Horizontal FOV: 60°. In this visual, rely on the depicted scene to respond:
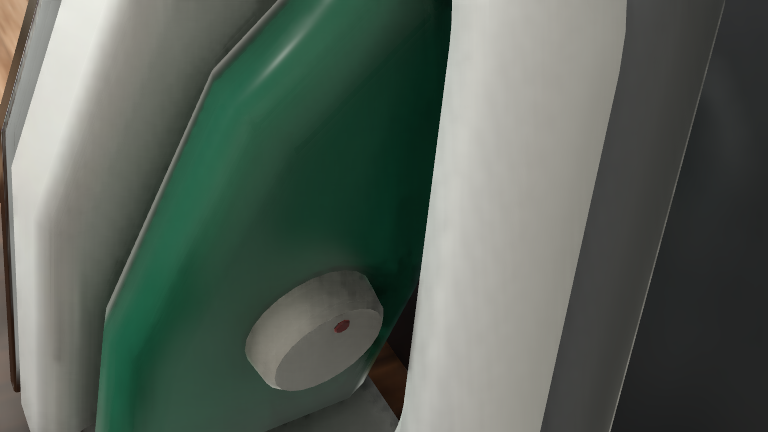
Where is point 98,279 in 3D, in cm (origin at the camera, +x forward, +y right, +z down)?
(15.1, -6.4, 1.4)

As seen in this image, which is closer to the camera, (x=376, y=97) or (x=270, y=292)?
(x=376, y=97)

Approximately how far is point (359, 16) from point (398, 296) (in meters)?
0.095

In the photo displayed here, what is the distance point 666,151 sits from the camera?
8.7cm

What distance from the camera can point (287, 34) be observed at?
0.390 ft

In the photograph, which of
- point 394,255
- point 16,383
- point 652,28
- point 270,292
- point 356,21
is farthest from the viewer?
point 16,383

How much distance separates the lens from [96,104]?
0.123m

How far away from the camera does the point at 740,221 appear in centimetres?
17.1

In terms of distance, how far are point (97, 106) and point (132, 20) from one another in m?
0.018

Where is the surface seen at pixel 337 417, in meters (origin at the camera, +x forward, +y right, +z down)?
(0.216, -0.015, 0.065)

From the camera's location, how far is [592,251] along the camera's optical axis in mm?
93

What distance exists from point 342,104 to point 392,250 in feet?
0.187

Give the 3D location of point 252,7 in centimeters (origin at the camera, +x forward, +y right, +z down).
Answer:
(12.4, -2.4, -3.9)

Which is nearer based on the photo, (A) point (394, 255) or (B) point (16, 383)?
(A) point (394, 255)

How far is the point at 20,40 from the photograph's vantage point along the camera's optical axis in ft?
0.469

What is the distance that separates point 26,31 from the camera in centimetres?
14.1

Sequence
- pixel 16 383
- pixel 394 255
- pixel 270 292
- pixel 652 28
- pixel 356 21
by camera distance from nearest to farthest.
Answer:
1. pixel 652 28
2. pixel 356 21
3. pixel 270 292
4. pixel 394 255
5. pixel 16 383

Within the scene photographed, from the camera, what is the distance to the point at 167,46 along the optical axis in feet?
0.393

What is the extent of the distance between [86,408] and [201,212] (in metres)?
0.088

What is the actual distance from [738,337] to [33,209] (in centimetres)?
17.3

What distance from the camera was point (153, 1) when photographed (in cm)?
11.4

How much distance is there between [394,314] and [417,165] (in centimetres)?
6.3
